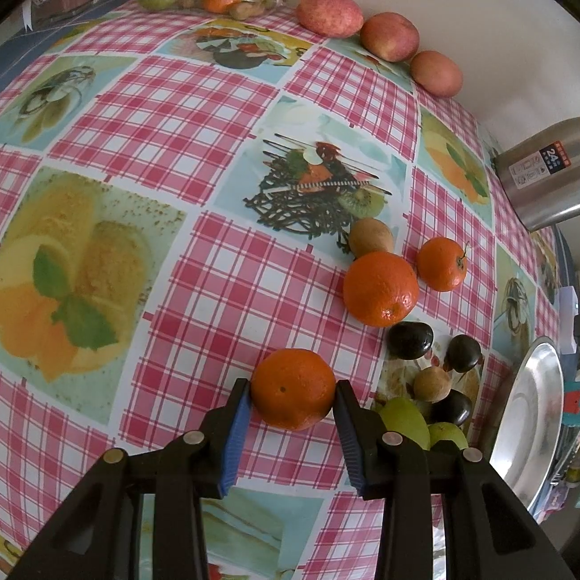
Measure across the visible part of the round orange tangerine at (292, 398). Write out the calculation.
True size: about 3.5 cm
Edges: (292, 348), (292, 431)
Size in pixels = 431 - 348 = 83 px
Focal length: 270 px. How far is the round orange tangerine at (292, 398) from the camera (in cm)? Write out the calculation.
Distance = focal length * true size / size in pixels = 270 * 3.5 / 83 = 11.4 cm
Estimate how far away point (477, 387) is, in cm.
18.4
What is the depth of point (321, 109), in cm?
16.5
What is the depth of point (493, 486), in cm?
4.8
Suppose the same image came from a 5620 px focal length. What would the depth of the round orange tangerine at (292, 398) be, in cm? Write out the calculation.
Distance = focal length * true size / size in pixels = 5620 * 3.5 / 83 = 237.0 cm
